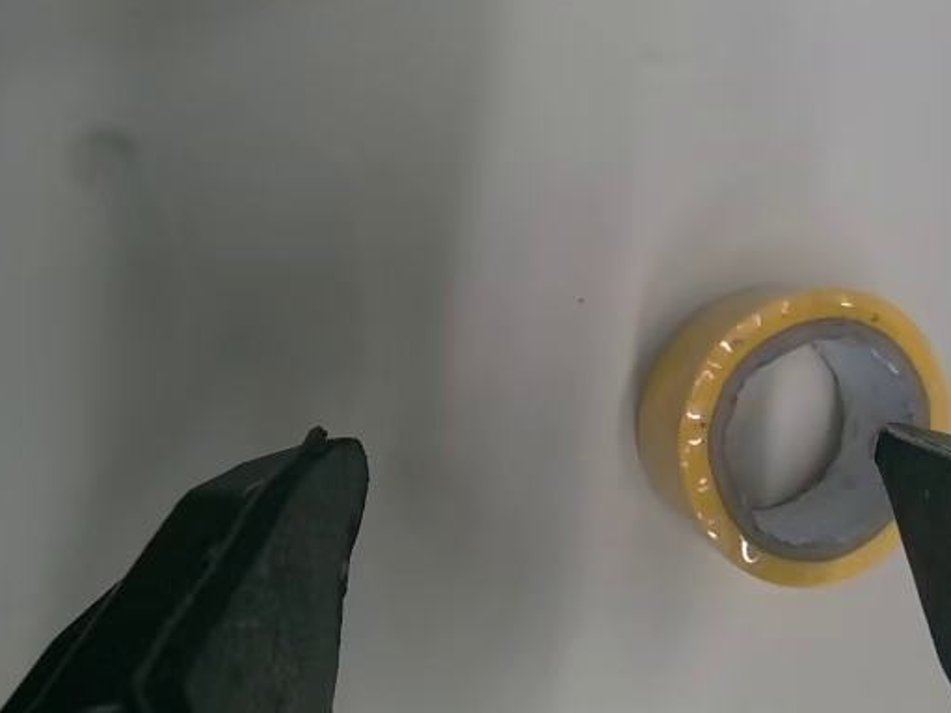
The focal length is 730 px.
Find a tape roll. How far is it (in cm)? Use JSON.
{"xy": [827, 533], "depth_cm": 11.2}
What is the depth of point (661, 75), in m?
0.107
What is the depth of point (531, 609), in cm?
10.7
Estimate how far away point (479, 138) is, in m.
0.101
